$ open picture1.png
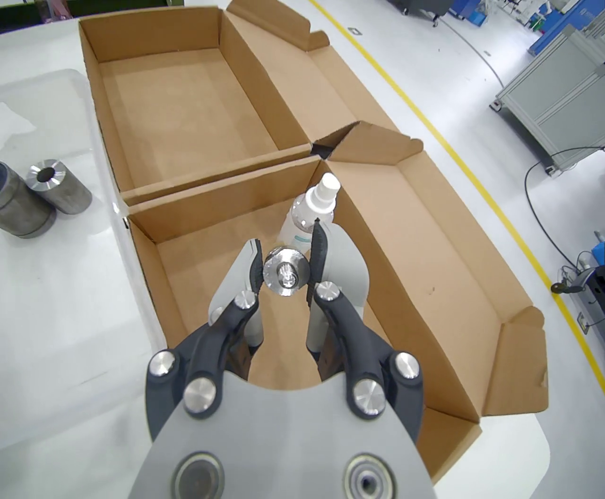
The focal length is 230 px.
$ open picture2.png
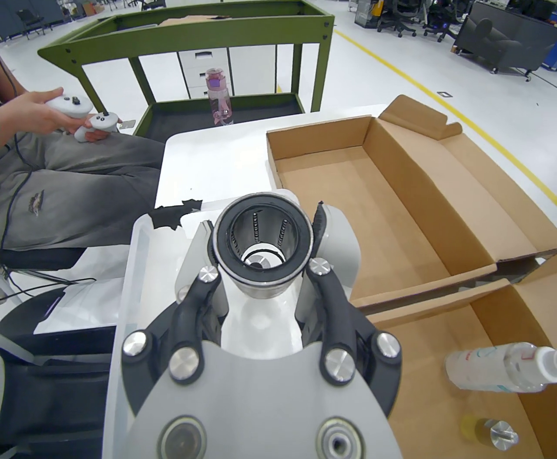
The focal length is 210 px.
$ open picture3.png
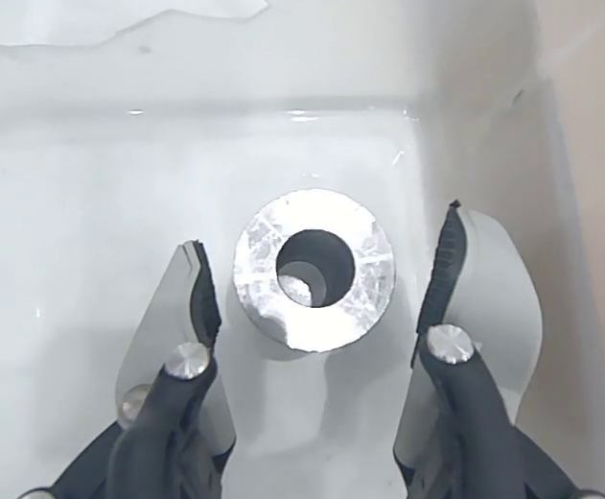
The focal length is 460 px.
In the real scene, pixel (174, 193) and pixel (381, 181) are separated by 7.3 centimeters, point to point.
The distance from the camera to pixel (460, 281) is 9.8 centimeters.
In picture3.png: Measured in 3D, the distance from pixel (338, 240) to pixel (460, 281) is 3.1 centimeters.
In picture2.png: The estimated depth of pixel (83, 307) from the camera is 51.3 centimeters.
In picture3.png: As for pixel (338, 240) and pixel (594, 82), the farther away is pixel (338, 240).
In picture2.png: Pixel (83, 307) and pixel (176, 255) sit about 42.0 centimeters from each other.
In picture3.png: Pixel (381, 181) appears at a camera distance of 16.7 centimeters.
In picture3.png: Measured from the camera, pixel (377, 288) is 10.7 centimeters away.
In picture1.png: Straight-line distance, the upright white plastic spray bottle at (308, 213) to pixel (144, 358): 21.4 centimeters.
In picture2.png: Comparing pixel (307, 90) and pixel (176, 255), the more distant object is pixel (307, 90).
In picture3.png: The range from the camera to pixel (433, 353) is 8.7 centimeters.
